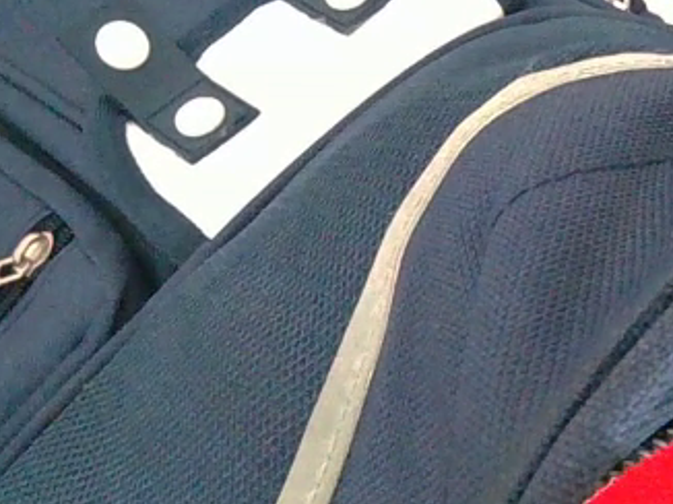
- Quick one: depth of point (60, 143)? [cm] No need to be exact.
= 25
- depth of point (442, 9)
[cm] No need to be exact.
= 25
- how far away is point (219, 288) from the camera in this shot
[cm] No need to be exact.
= 19
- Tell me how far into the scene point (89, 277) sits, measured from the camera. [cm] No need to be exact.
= 23
